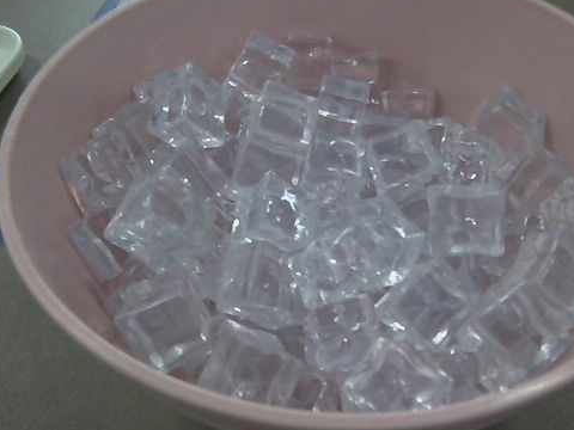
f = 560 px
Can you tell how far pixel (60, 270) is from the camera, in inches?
6.1 in.
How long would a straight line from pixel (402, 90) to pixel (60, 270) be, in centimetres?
16.0 cm.
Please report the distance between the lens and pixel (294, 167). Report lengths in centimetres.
20.9 cm.
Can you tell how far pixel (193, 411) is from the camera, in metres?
0.124 m.
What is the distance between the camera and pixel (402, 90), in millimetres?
244 mm.
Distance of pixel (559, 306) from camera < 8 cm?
Nope.
